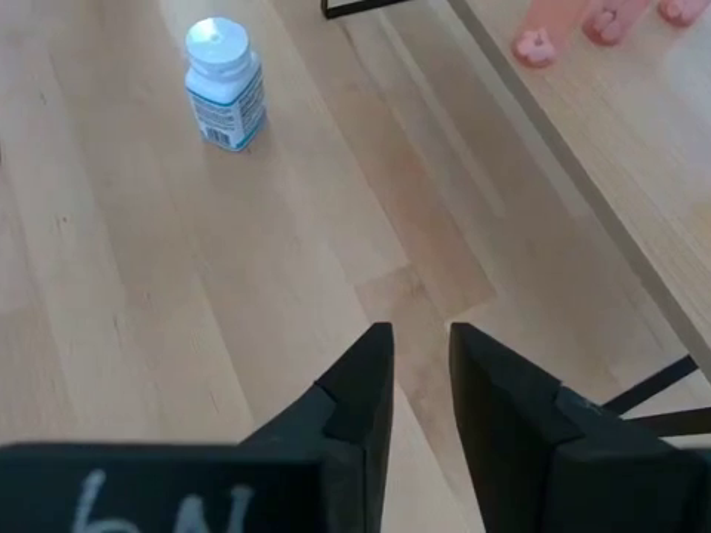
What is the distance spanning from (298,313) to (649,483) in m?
0.294

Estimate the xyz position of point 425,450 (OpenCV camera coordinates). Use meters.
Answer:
(0.045, 0.116, 0.301)

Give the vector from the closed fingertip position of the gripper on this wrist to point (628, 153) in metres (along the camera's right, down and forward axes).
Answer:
(0.115, -0.071, 0.111)

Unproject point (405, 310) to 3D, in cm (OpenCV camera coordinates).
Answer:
(3.5, 3.0, 33.5)

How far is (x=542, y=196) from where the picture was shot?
0.382m

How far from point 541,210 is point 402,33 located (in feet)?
0.685

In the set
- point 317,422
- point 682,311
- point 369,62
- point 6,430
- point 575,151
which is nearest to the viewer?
point 317,422

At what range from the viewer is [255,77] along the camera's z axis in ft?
1.064

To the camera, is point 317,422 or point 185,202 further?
point 185,202

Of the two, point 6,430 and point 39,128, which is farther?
point 39,128

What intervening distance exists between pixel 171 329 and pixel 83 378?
0.057 m

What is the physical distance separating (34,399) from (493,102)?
40.5 centimetres

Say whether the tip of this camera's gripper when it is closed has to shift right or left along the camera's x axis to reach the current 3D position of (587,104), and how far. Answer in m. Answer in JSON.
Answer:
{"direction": "right", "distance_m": 0.100}

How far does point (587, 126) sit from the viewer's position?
0.223 meters

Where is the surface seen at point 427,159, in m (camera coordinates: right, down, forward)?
(0.058, -0.087, 0.385)

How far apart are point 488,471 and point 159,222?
314mm

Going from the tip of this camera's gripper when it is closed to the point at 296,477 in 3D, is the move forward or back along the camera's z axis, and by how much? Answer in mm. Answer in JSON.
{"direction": "back", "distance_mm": 75}

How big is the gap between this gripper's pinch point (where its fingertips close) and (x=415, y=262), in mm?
243

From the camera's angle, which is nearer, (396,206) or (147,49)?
(396,206)

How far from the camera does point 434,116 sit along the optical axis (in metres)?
0.402

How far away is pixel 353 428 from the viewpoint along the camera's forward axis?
62mm

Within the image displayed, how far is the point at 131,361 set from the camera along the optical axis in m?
0.305

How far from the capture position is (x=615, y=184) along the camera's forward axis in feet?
0.695

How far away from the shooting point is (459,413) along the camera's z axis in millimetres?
97

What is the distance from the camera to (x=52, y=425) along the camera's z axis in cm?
28.7

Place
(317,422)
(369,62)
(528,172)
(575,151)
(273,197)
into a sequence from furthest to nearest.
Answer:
(369,62) → (528,172) → (273,197) → (575,151) → (317,422)

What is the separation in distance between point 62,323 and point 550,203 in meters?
0.362
